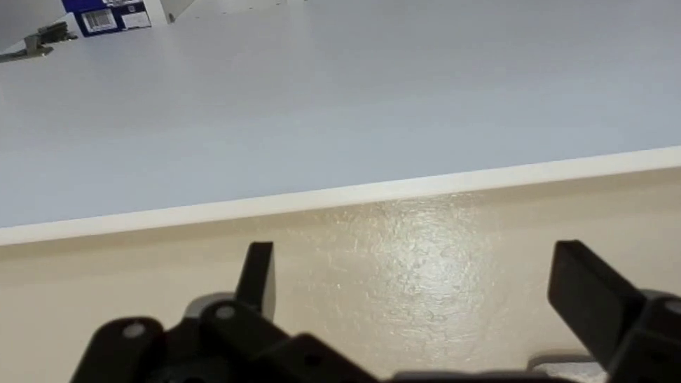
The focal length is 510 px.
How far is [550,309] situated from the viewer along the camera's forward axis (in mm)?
398

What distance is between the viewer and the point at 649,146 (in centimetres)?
25.6

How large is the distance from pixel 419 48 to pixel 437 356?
24.8 centimetres

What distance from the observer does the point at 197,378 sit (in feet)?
0.37

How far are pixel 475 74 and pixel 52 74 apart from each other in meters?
0.39

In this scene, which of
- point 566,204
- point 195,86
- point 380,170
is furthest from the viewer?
point 195,86

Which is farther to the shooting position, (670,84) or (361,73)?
(361,73)

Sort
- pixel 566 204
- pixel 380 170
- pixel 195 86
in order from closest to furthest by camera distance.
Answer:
pixel 380 170, pixel 566 204, pixel 195 86

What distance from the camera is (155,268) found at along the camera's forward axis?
0.38m

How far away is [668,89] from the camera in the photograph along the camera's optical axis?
29.4cm

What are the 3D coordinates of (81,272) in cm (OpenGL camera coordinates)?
(-19.6, -6.2, -38.1)

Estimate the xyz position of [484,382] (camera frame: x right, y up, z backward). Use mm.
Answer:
(26, -35, -95)

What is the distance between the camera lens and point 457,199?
0.35 m

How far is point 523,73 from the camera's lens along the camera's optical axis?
338mm

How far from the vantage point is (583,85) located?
0.31 m

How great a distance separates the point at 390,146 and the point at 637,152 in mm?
120

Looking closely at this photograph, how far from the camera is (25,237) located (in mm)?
280

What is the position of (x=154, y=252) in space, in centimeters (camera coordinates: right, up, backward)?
(-13.7, -4.5, -37.2)

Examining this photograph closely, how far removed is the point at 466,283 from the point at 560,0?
251 mm

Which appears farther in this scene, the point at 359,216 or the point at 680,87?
the point at 359,216

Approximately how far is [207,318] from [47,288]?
1.120ft

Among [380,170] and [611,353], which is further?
[380,170]

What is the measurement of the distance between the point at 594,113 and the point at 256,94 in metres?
0.22
